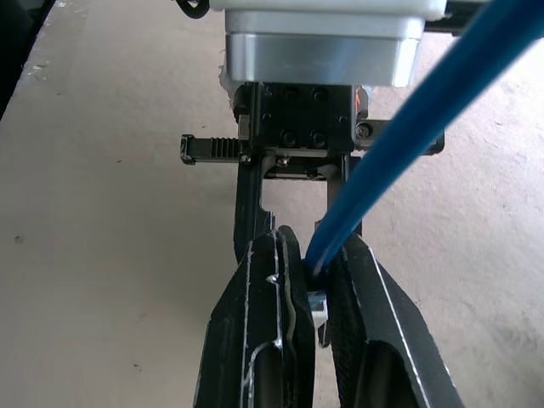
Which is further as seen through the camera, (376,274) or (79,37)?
(79,37)

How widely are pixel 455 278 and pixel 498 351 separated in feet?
0.108

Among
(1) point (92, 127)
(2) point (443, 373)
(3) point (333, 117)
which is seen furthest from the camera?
(1) point (92, 127)

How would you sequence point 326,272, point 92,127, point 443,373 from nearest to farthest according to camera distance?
point 443,373, point 326,272, point 92,127

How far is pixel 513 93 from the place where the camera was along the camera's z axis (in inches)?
9.05

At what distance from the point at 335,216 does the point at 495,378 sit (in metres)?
0.126

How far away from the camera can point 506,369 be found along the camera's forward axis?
0.442 feet

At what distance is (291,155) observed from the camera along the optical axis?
13.1 centimetres

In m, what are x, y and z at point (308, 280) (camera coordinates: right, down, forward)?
(0.009, 0.018, 0.077)

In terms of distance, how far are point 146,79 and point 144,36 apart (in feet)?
0.149

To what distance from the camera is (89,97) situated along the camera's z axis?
0.210 meters

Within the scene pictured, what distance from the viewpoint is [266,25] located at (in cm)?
7.3

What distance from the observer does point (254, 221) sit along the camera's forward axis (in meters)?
0.130

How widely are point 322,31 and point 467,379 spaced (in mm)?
141

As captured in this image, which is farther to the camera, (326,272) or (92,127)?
(92,127)

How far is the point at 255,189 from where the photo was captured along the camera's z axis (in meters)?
0.134

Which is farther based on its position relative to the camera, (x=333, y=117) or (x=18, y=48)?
(x=18, y=48)

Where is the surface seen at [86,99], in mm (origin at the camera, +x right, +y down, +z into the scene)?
(-115, -66, 209)

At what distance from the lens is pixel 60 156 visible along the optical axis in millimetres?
187

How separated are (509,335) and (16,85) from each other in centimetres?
30.5

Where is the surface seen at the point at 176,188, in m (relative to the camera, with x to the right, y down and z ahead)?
(-0.049, -0.008, 0.180)

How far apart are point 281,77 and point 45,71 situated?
0.213 meters

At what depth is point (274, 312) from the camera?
0.063 metres
